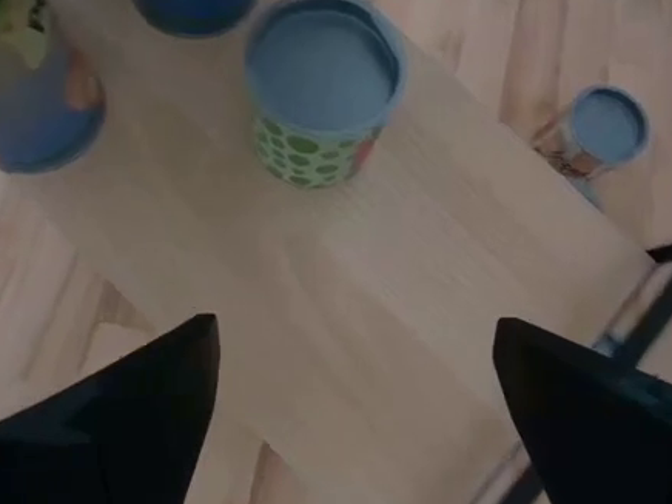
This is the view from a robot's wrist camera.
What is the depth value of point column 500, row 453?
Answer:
226 millimeters.
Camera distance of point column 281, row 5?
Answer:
193 millimeters.
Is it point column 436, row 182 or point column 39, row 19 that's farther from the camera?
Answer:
Point column 436, row 182.
